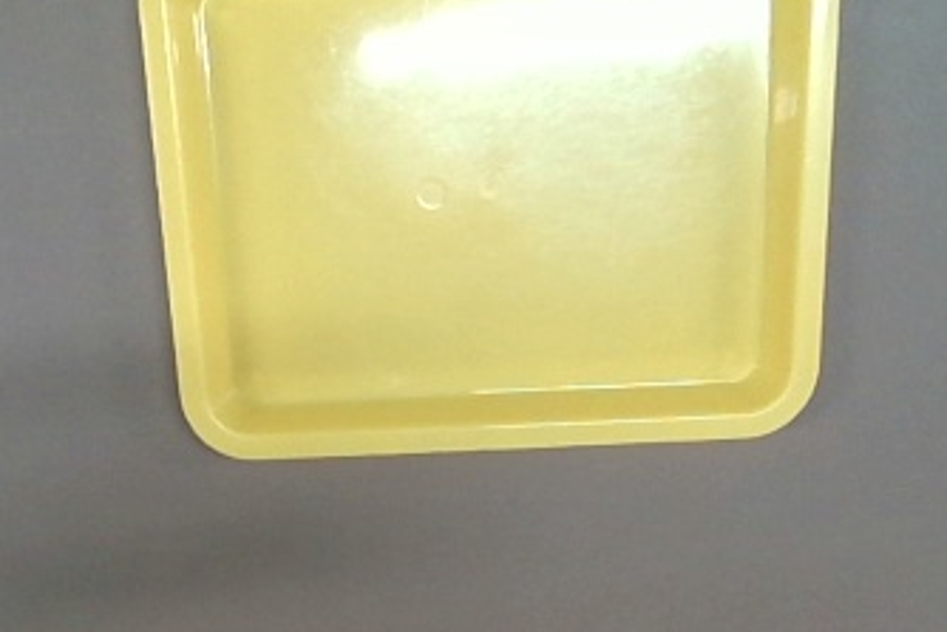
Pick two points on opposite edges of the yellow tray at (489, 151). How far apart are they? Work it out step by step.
True size ≈ 33.5 cm
Opposite edges: (159, 196), (828, 157)
Apparent size = √((828 − 159)² + (196 − 157)²) = 670 px
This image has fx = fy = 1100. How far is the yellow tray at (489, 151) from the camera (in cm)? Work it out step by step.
Distance from the camera = focal length × true size / apparent size = 1100 × 33.5 / 670 = 55.0 cm
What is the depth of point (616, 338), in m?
0.591
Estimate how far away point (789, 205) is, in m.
0.555
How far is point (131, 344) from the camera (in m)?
0.597
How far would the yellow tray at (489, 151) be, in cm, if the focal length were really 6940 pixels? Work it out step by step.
Distance from the camera = focal length × true size / apparent size = 6940 × 33.5 / 670 = 347.0 cm
